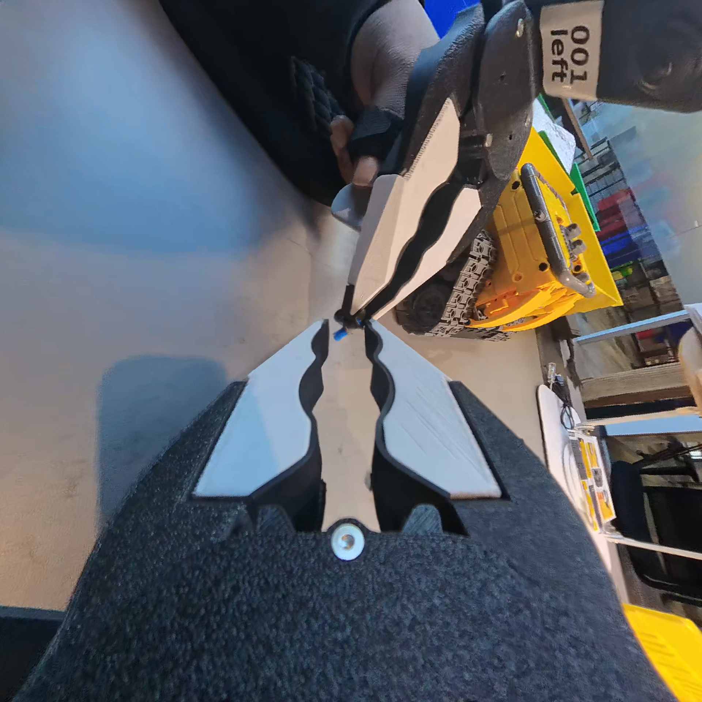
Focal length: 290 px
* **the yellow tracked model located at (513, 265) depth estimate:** 21.2 cm
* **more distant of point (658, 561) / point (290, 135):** point (658, 561)
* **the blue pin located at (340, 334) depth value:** 16.1 cm
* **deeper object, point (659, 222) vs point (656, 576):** point (659, 222)
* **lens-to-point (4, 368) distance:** 10.1 cm
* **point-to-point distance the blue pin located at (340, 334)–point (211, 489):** 10.7 cm
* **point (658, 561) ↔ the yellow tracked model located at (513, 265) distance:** 216.9 cm
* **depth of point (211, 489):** 6.4 cm
